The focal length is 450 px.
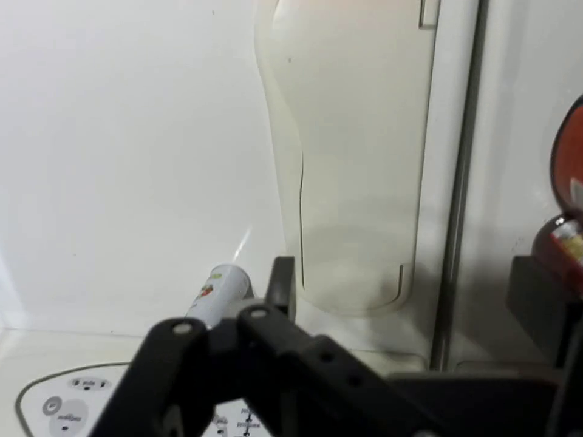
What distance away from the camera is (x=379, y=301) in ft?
1.42

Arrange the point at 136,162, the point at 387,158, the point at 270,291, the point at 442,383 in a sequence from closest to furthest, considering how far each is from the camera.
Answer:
the point at 442,383 < the point at 270,291 < the point at 387,158 < the point at 136,162

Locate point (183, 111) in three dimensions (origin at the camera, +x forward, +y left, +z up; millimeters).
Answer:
(386, 91, 91)

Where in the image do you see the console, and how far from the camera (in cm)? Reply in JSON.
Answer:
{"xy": [70, 400], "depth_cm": 45.9}

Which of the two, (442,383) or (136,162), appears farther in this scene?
(136,162)

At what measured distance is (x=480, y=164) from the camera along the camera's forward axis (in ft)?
1.19

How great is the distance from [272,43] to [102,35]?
140mm

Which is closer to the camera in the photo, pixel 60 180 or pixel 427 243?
pixel 427 243

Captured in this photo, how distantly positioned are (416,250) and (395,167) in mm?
83

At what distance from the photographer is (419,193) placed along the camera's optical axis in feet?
1.26

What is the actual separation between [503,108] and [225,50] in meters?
0.23

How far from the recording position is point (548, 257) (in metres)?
0.36

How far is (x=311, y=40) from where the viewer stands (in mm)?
339

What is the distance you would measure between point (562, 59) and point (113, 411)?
367 millimetres

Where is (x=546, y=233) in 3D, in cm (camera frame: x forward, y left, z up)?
(36.7, -21.8, -1.3)

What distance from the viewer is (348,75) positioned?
1.134ft

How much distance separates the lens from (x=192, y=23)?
1.162 ft

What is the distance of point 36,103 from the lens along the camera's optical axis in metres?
0.41
